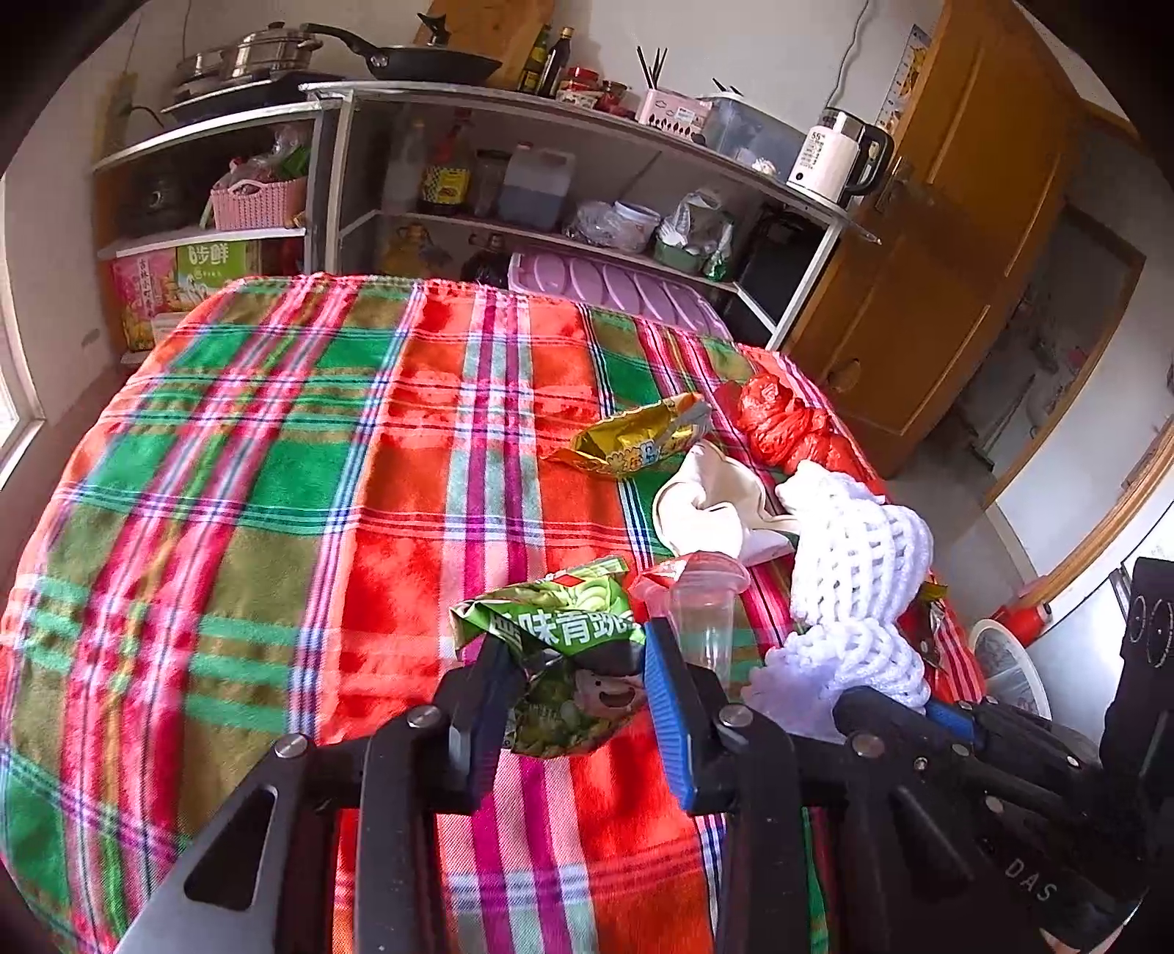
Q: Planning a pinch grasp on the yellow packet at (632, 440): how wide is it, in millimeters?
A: 33 mm.
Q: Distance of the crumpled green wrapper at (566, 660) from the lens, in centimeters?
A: 11 cm.
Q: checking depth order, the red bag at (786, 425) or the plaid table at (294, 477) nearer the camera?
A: The plaid table.
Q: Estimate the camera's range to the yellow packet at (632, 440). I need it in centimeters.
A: 23 cm.
